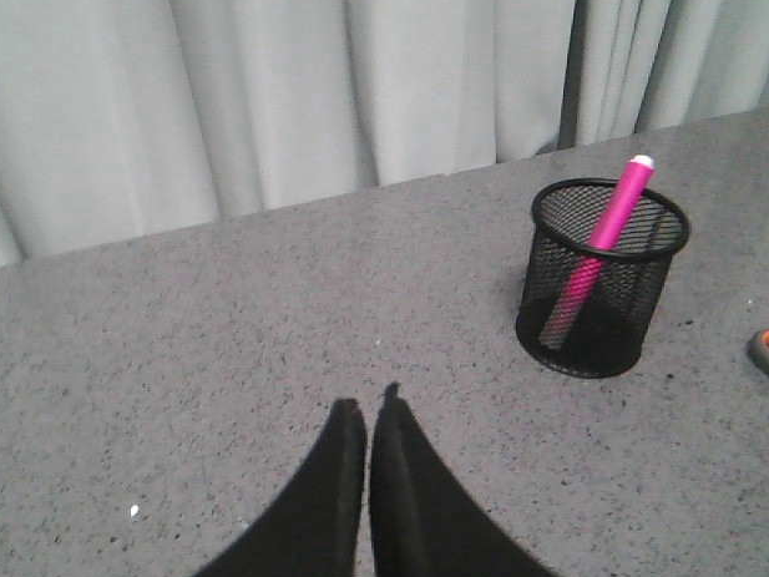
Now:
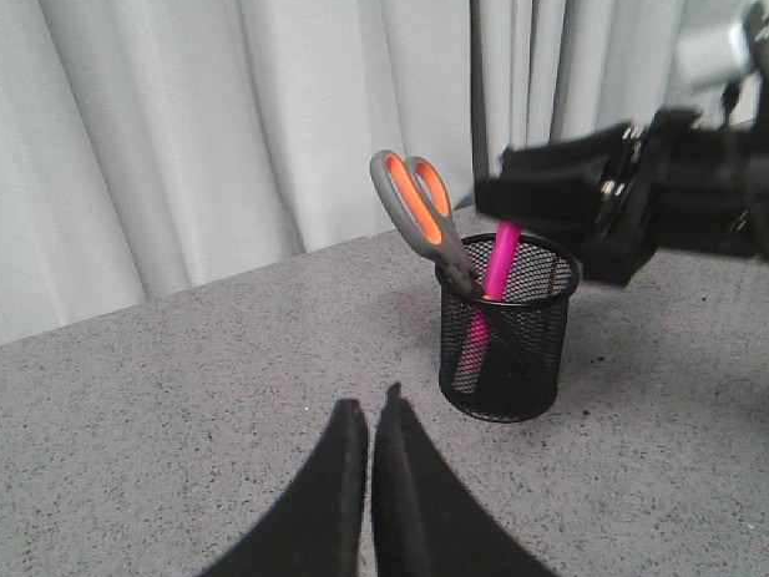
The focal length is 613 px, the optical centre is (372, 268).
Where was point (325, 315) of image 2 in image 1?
[399, 251]
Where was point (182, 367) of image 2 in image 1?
[255, 288]
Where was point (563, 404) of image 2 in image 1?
[647, 365]
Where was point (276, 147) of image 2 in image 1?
[360, 71]
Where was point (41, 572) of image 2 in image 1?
[120, 472]
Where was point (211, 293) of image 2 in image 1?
[284, 218]
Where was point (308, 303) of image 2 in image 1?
[381, 237]
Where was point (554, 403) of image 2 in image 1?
[636, 363]
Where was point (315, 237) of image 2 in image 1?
[391, 169]
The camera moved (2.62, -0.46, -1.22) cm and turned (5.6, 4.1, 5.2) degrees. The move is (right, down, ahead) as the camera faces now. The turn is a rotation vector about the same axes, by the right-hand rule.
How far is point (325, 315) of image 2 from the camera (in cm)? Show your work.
Same point in image 1: (399, 251)
Lens distortion: small
With the camera's turn undone = (399, 251) rotated by (-5.6, -4.1, -5.2) degrees = (356, 311)
Disparity in x = 356 - 325 = 31 px
Pixels from centre = 356 - 372 = -16 px
Depth = (focal length * move right - pixels from centre * move ahead) / disparity = (613 * 2.62 - (-16) * (-1.22)) / 31 = (1606.06 - 19.52) / 31 = 1586.54 / 31 = 51.2 cm
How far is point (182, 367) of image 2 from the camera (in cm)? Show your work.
Same point in image 1: (255, 288)
Lens distortion: small
With the camera's turn undone = (255, 288) rotated by (-5.6, -4.1, -5.2) degrees = (213, 362)
Disparity in x = 213 - 182 = 31 px
Pixels from centre = 213 - 372 = -159 px
Depth = (focal length * move right - pixels from centre * move ahead) / disparity = (613 * 2.62 - (-159) * (-1.22)) / 31 = (1606.06 - 193.98) / 31 = 1412.08 / 31 = 45.6 cm
